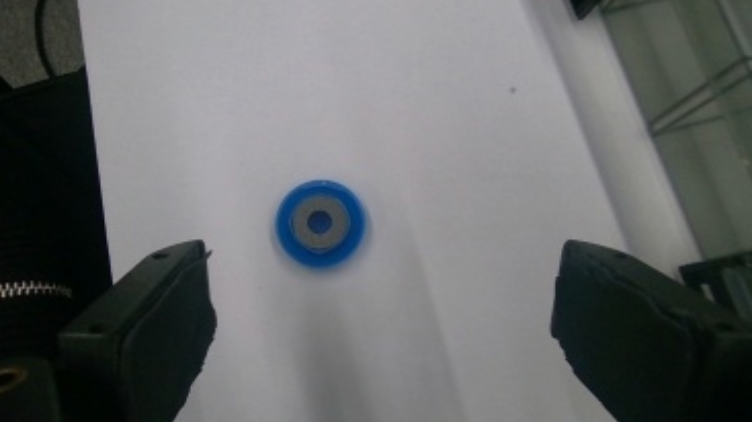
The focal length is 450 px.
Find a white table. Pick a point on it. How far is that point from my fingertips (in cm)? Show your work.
Where the fingertips would meet: at (376, 261), depth ≈ 11.2 cm
White table: at (441, 113), depth ≈ 15.8 cm
Forward = object depth - fingertip depth = 15.8 - 11.2 = 4.6 cm
Right of the fingertips ≈ 2.7 cm
Down from the fingertips ≈ -5.0 cm
Straight-line distance = sqrt(forward^2 + right^2 + down^2) = sqrt(4.6^2 + 2.7^2 + (-5.0)^2) = 7.3 cm
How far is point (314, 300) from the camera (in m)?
0.148
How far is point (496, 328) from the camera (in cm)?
14.3
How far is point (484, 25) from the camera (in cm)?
16.3
